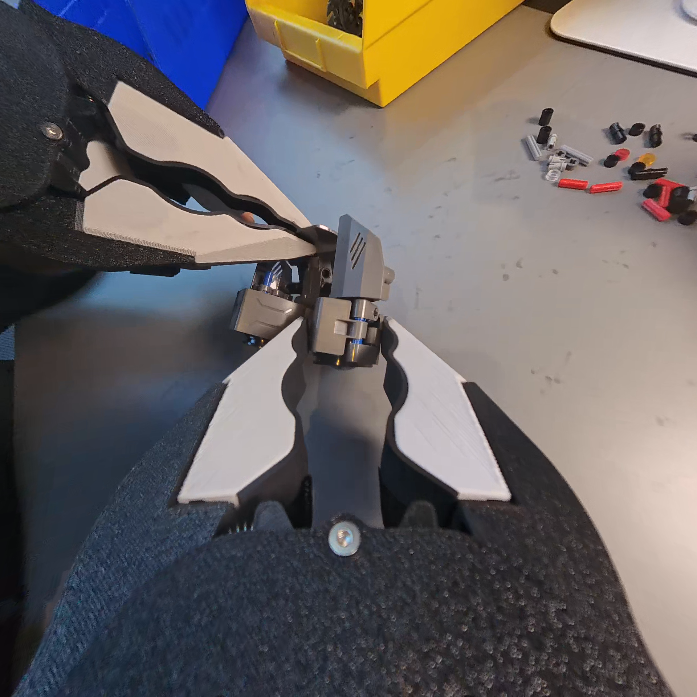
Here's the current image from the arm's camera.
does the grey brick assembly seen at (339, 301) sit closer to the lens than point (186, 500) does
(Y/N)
N
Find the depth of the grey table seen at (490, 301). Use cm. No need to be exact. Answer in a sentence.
Looking through the camera, the grey table seen at (490, 301) is about 18 cm away.
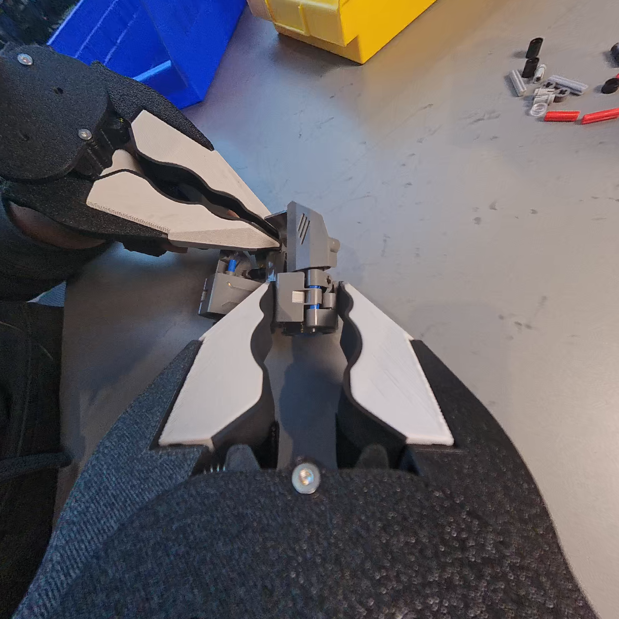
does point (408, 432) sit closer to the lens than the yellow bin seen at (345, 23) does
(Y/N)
Y
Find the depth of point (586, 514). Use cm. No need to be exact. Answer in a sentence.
Looking through the camera, point (586, 514) is about 10 cm away.
